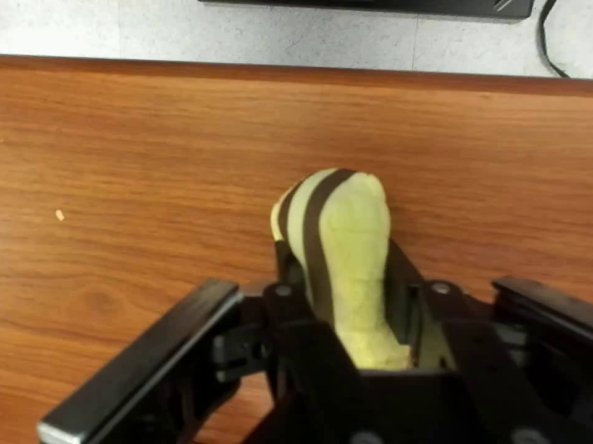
1. Need the camera-distance difference: point x=432, y=36 minus point x=450, y=196. Answer in a sentence.
The distance from the camera to point x=432, y=36 exceeds that to point x=450, y=196 by 694mm.
2. From where the camera stands, is point x=332, y=245 or point x=584, y=402 closer? Answer in a sentence.
From the camera's viewpoint, the closer of point x=332, y=245 and point x=584, y=402 is point x=584, y=402.
3. whats closer to the camera point x=278, y=347 or point x=391, y=110
Answer in a sentence.
Of point x=278, y=347 and point x=391, y=110, the camera is closer to point x=278, y=347.
4. Less than 470mm from the camera: is that where point x=391, y=124 is? Yes or no?
Yes
5. How far is point x=584, y=402 away from point x=450, y=196? Answer in a sentence.
The direct distance between point x=584, y=402 and point x=450, y=196 works out to 116mm.
6. dist point x=332, y=245 to point x=391, y=124? Answer in a sentence.
The distance from point x=332, y=245 to point x=391, y=124 is 85mm.
